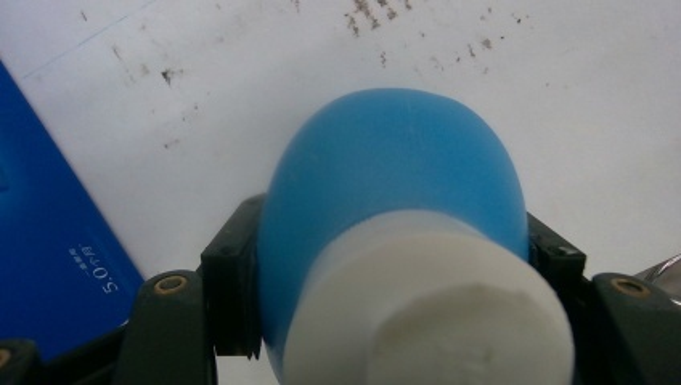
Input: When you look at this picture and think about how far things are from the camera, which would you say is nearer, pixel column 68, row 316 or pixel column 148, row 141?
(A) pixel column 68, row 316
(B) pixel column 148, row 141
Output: (A)
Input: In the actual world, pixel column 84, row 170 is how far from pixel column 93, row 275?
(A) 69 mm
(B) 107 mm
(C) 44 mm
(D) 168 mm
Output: (A)
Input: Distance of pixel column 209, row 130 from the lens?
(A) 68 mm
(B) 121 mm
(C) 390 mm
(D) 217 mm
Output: (D)
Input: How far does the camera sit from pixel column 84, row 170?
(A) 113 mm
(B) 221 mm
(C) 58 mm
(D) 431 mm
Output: (B)
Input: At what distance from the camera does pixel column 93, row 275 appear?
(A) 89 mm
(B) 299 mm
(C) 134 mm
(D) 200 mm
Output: (D)
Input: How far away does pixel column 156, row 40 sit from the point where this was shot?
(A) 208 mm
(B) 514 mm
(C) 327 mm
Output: (A)
